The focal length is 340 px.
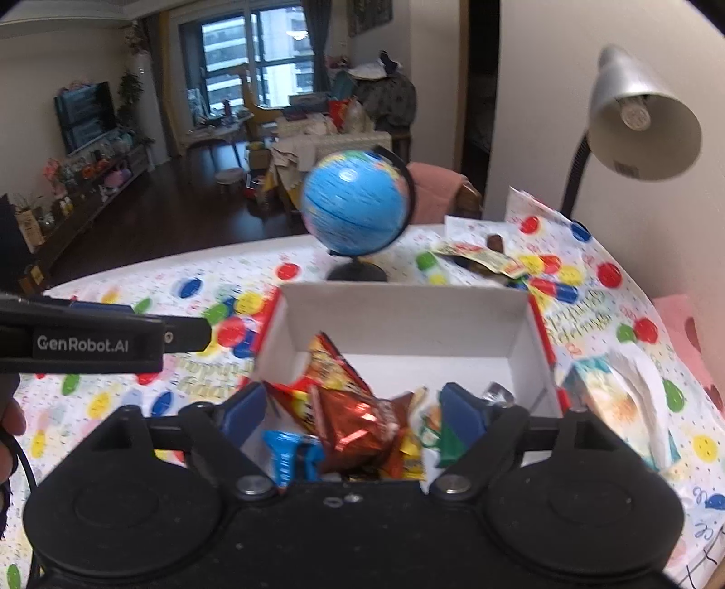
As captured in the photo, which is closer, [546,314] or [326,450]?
[326,450]

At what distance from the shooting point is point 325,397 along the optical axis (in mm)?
287

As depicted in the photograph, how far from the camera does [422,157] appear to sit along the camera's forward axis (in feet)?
6.535

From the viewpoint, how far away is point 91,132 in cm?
253.0

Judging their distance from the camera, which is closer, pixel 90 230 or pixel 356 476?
pixel 356 476

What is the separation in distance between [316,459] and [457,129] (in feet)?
7.092

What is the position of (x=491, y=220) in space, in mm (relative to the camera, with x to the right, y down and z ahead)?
(494, -325, 1137)

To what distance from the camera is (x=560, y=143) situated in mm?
673

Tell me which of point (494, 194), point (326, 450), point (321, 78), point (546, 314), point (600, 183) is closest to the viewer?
point (326, 450)

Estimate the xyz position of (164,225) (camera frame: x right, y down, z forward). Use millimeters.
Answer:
(-1542, -677, 2359)

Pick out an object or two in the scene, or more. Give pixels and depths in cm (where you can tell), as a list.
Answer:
- blue wrapper [290,456]: 27.4 cm
- red-orange bag [333,367]: 32.7 cm
- black bar [104,338]

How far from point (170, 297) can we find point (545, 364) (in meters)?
0.560

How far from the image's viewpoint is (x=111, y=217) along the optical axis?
2.634 metres

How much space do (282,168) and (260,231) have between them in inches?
19.37

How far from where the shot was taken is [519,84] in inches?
29.65

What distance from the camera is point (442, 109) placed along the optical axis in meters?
1.776

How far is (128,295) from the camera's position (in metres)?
0.538

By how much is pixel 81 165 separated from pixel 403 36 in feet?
10.652
